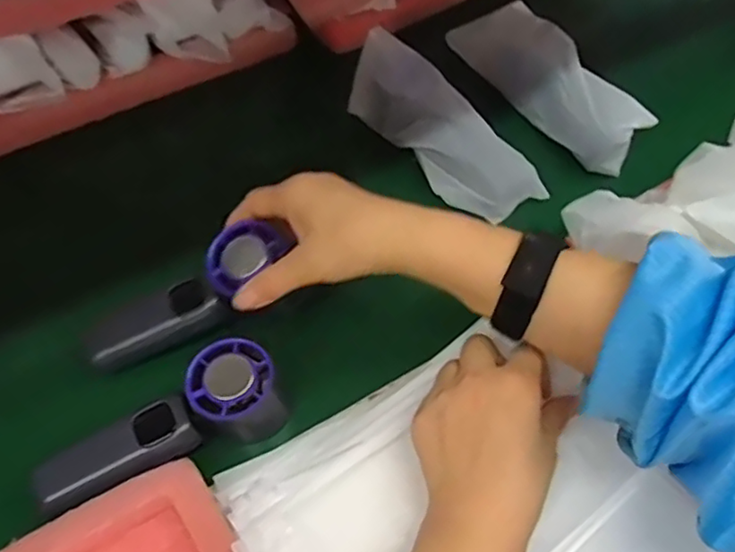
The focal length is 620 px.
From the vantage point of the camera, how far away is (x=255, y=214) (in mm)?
421

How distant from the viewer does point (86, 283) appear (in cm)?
72.4

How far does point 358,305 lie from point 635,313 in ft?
1.107

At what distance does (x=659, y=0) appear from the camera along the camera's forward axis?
923 mm

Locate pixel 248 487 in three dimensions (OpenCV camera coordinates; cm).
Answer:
(-7.1, 13.0, 38.8)

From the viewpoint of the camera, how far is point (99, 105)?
58.5cm

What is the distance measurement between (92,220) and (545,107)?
47.9 centimetres

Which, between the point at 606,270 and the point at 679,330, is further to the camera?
the point at 606,270

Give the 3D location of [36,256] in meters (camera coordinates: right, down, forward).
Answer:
(-0.334, -0.018, 0.696)

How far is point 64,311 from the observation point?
0.721 metres

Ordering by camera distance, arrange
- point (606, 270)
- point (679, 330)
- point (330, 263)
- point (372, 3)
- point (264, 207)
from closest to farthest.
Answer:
1. point (679, 330)
2. point (606, 270)
3. point (330, 263)
4. point (264, 207)
5. point (372, 3)

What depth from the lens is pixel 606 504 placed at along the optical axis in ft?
1.143

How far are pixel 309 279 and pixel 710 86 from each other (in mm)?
594

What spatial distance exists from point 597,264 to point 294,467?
0.707 feet

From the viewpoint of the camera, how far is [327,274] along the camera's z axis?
0.379 meters

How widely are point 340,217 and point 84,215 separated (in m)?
0.431

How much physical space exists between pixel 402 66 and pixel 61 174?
36.7cm

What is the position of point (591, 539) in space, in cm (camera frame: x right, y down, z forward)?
(13.0, 15.4, 34.0)

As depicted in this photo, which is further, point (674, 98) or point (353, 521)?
point (674, 98)

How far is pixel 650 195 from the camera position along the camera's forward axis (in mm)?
457

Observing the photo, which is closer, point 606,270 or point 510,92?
point 606,270

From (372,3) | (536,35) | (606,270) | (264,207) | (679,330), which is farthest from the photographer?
(372,3)

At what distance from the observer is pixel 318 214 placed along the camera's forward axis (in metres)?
0.376
